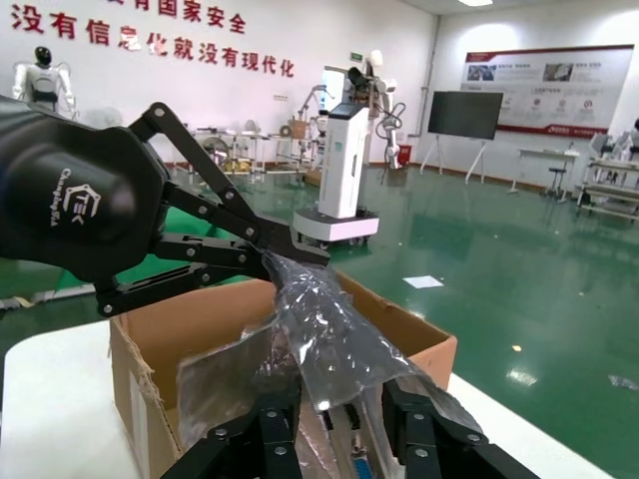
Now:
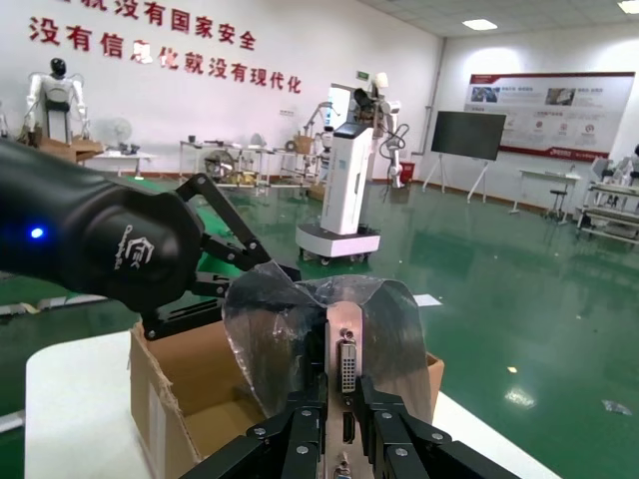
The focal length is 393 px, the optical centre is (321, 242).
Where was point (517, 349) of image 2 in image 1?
[519, 328]
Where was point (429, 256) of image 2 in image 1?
[429, 238]
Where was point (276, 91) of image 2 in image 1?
[268, 75]
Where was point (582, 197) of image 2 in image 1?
[581, 174]
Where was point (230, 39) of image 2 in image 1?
[219, 23]
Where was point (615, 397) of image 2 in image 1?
[621, 372]
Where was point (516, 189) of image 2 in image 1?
[515, 168]
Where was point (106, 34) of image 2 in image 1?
[91, 21]
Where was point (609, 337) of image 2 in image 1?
[612, 313]
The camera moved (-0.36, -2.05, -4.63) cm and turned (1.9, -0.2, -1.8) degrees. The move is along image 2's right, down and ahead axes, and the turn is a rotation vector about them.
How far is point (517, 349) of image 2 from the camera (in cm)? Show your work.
In image 1: (519, 328)
Lens distortion: small
Corrected for the turn = (519, 328) rotated by (-1.9, 0.2, 1.8) degrees = (519, 348)
Shift in x = 519 - 517 = 2 px, too small to triangulate
Depth ≈ 234.7 cm
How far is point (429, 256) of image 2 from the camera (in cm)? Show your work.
In image 1: (429, 238)
Lens distortion: small
Corrected for the turn = (429, 238) rotated by (-1.9, 0.2, 1.8) degrees = (430, 254)
Shift in y = 254 - 256 = -2 px, too small to triangulate
Depth ≈ 392.4 cm
